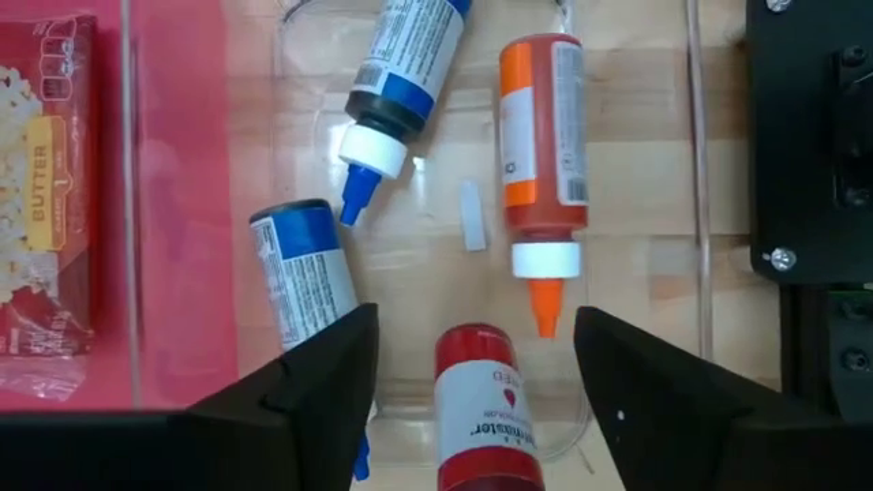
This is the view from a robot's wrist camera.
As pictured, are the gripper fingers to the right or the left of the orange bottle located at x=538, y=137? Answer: left
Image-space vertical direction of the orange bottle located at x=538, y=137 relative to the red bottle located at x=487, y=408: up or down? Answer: up
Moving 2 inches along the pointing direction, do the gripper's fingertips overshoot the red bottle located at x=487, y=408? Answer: Yes.
